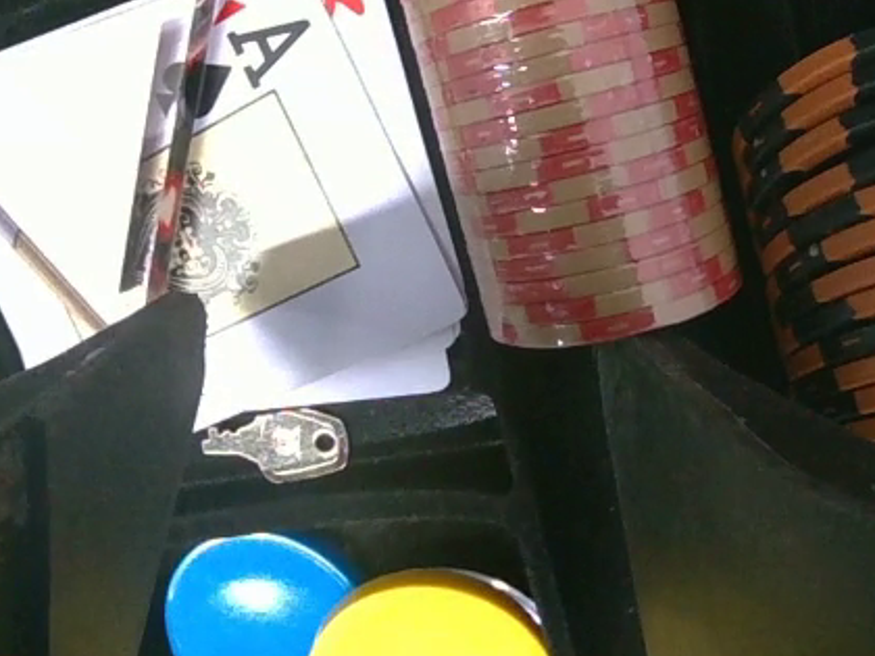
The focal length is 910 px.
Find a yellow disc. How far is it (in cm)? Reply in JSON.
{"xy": [430, 640], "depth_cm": 16.8}
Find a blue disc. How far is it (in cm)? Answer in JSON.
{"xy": [257, 588], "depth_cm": 18.6}
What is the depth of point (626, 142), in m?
0.122
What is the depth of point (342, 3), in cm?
14.6
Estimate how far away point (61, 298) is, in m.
0.170
